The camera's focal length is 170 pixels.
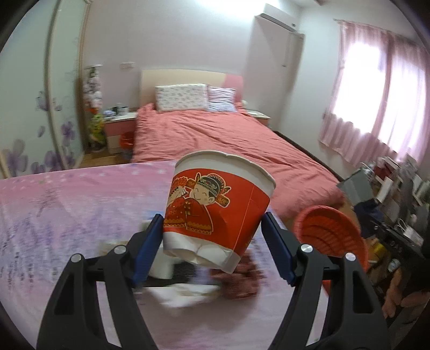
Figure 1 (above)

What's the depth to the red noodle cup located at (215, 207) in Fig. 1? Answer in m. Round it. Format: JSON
{"value_m": 0.1}
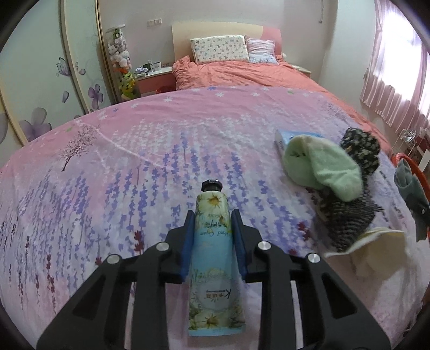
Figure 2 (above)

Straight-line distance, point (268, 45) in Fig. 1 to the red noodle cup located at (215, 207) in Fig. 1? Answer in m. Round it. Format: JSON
{"value_m": 3.0}
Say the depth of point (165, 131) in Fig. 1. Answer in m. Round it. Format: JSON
{"value_m": 1.3}
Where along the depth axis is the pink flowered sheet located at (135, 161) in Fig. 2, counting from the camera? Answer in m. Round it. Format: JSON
{"value_m": 0.2}
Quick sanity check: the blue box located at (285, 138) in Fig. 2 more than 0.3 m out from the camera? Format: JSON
{"value": false}
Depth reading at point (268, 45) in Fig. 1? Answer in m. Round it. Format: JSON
{"value_m": 2.0}
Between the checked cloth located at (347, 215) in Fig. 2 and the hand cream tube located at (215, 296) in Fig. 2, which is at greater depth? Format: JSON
{"value": "checked cloth"}
